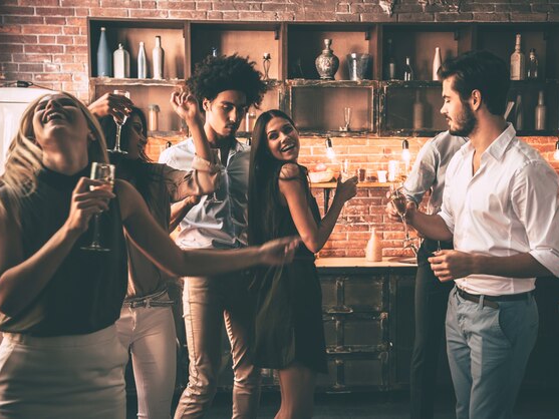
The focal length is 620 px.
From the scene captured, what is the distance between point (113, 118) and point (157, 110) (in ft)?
7.54

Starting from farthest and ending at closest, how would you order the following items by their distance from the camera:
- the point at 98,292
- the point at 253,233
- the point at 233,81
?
the point at 233,81, the point at 253,233, the point at 98,292

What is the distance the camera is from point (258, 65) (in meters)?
4.95

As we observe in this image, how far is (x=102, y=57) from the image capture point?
461cm

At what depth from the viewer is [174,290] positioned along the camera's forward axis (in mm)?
4196

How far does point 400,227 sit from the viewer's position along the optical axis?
510 centimetres

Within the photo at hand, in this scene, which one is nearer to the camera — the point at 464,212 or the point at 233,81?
the point at 464,212

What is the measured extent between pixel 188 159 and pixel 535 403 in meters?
3.00

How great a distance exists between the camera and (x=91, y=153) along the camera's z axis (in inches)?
66.9

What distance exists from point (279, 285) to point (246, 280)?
1.06 feet

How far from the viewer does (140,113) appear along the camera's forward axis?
259cm

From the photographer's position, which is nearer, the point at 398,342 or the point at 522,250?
the point at 522,250

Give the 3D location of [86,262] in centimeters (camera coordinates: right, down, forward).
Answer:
(-49, 13, 157)

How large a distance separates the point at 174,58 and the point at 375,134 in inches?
67.6

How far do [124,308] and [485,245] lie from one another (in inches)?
52.9

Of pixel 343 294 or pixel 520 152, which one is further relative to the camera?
pixel 343 294

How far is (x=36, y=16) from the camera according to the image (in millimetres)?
4838

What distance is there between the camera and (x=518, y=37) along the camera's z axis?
15.7ft

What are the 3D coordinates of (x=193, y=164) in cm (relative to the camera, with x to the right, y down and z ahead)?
(-35, -18, 252)

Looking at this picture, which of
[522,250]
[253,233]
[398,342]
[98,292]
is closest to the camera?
[98,292]

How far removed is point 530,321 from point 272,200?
1081mm

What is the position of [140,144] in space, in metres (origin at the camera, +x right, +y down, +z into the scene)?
(-0.57, -0.27, 2.55)

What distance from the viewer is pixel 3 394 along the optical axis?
1.52 metres
